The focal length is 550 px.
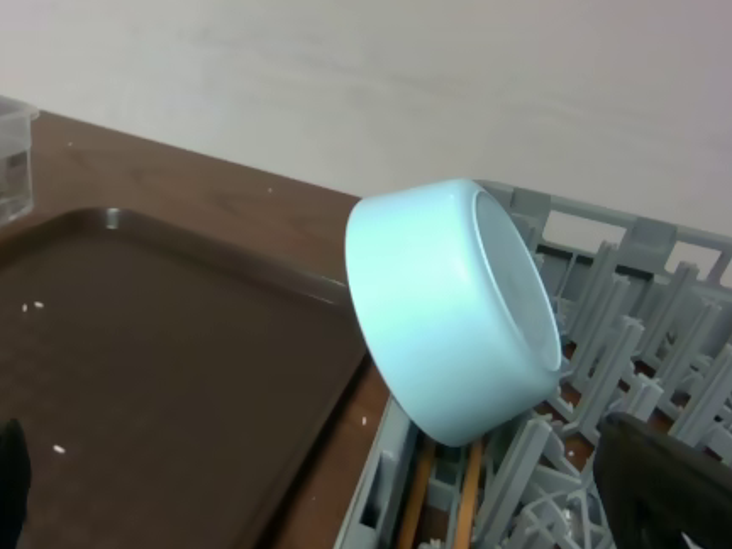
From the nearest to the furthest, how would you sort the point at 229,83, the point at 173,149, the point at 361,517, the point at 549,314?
the point at 361,517 → the point at 549,314 → the point at 229,83 → the point at 173,149

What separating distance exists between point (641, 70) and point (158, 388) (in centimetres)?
49.1

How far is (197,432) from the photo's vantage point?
1.002ft

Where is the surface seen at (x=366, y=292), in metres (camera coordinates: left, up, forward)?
(0.000, -0.007, 0.208)

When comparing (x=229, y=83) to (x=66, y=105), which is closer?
(x=229, y=83)

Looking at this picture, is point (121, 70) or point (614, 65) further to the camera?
point (121, 70)

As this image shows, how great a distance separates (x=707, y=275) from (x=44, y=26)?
79.0 cm

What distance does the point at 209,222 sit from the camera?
528 millimetres

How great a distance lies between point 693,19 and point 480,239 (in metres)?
0.416

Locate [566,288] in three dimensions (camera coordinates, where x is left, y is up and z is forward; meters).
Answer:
(-0.169, -0.012, 0.483)

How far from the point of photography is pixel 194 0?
23.70 inches

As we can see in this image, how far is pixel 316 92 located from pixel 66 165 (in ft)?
0.959

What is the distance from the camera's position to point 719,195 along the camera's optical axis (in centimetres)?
54.2

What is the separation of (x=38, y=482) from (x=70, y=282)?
35.8 centimetres

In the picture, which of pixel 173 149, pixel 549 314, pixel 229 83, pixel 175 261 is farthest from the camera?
pixel 173 149

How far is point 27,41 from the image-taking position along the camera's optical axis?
2.263 feet

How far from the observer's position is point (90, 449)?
0.281 meters

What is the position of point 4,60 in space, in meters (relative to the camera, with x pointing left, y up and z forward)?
(0.505, 0.300, 0.715)

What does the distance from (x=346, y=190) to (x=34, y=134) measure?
39.5 centimetres

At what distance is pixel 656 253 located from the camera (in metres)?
0.450

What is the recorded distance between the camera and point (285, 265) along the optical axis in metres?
0.463

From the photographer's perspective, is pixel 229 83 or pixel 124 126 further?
pixel 124 126

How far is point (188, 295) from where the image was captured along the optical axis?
414 mm
